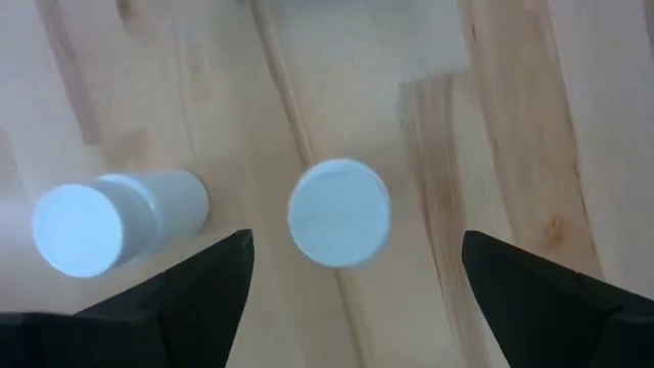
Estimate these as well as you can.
The camera sees point (381, 291) at a depth of 21.6 cm.
The z-distance from the camera to point (260, 187) is 21.2 cm.
Looking through the camera, point (407, 134) is about 20.0 cm away.
Point (364, 56) is at a depth of 19.8 cm.
Seen from the camera, point (336, 282) lies at a depth of 21.7 cm.
Measured point to point, point (474, 36) and point (381, 291) are 16.7 cm apart.
The distance between the lens and point (474, 36) is 19.3 cm.
